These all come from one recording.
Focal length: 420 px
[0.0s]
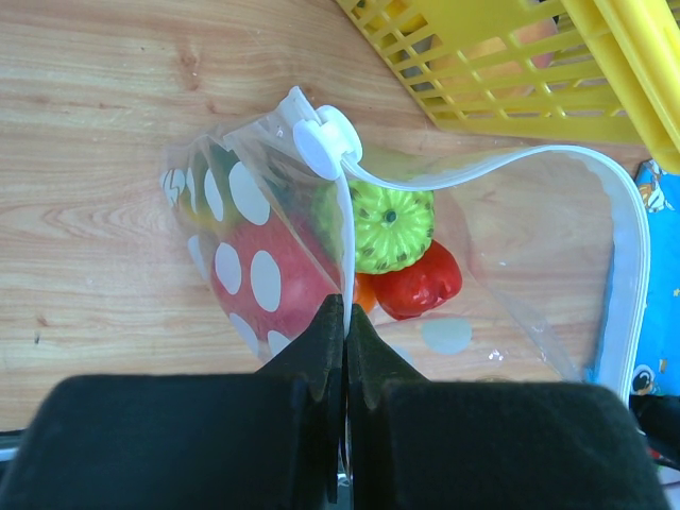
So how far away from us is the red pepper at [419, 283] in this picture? 0.277 m.
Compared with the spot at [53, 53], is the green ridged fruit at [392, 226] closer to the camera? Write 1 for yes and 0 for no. 1
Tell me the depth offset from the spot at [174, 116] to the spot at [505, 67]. -0.091 m.
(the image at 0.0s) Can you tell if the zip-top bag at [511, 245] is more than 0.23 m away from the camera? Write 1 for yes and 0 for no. 1
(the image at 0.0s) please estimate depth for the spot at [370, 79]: 0.350 m.
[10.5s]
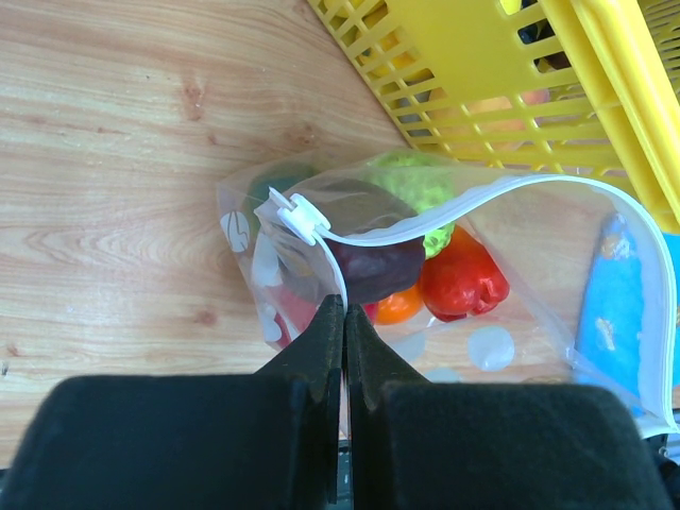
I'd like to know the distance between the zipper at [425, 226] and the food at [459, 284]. 0.158 m.
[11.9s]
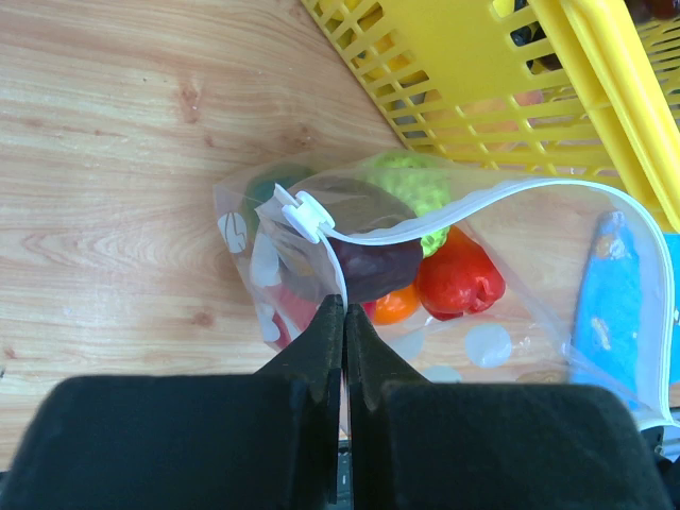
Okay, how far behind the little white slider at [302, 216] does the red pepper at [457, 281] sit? 0.156 m.
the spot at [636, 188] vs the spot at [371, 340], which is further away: The spot at [636, 188].
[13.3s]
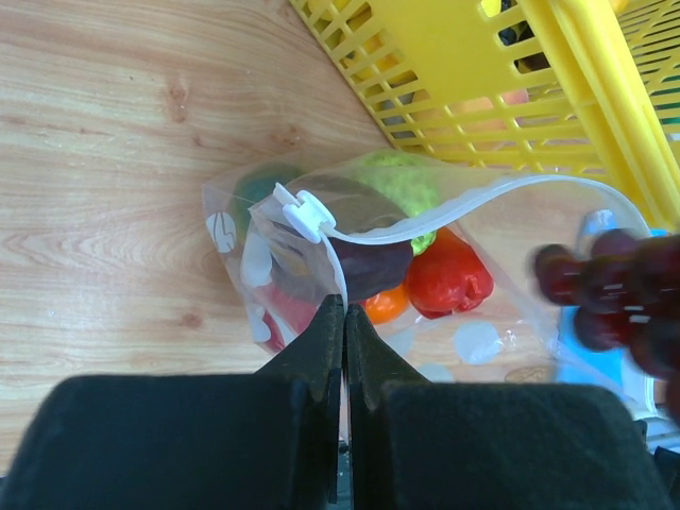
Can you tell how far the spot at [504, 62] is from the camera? 0.200 m.
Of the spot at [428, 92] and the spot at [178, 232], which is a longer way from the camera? The spot at [178, 232].
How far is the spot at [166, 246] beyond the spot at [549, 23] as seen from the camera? 0.166 m.
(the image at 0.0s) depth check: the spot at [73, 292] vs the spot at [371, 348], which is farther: The spot at [73, 292].
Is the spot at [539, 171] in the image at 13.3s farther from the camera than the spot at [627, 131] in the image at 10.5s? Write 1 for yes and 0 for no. 1
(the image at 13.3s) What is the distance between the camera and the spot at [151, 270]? 0.317 m.
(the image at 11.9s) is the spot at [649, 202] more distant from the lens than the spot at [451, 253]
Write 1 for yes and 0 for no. 0
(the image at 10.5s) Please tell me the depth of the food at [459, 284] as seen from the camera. 0.288 m.
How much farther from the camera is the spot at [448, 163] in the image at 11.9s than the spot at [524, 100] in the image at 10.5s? 0.092 m.
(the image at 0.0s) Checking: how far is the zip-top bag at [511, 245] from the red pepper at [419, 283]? 0.201 m.
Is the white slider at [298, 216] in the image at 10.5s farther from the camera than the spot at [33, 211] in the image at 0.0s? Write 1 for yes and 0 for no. 0
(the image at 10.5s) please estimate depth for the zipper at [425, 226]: 0.142 m.
